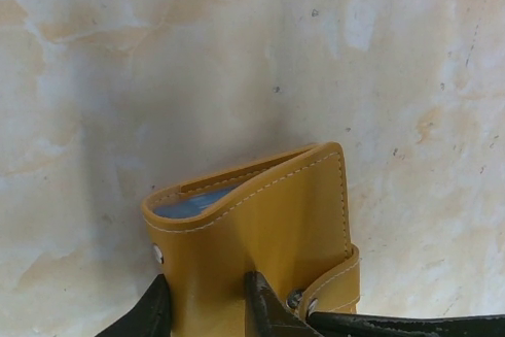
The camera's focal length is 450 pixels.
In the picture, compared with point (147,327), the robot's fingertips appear higher.
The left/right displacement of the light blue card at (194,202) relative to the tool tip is 0.5 cm to the left.
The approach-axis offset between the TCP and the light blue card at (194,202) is 1.1 cm.
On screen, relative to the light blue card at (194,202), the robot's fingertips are lower.
